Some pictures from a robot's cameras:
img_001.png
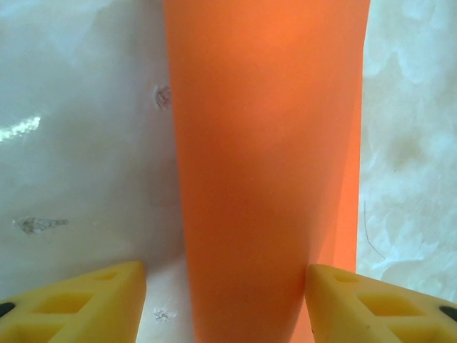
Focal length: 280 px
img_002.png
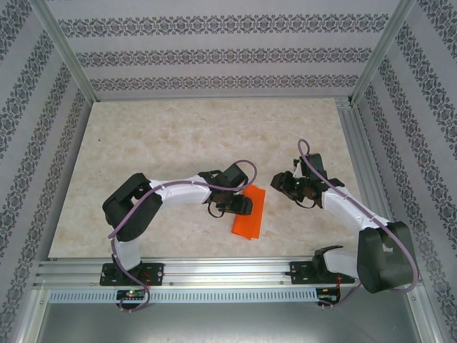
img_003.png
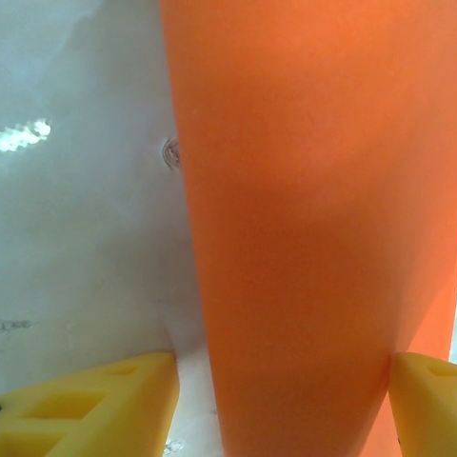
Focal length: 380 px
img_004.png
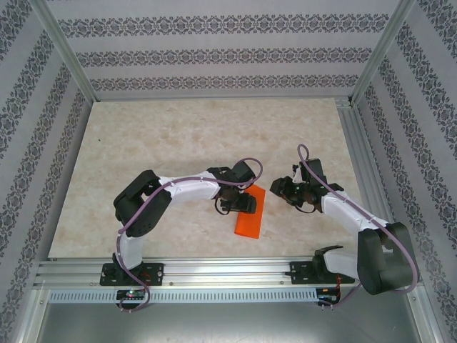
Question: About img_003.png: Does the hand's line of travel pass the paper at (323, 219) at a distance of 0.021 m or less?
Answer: nope

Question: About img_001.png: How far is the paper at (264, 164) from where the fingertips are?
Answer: roughly 0.042 m

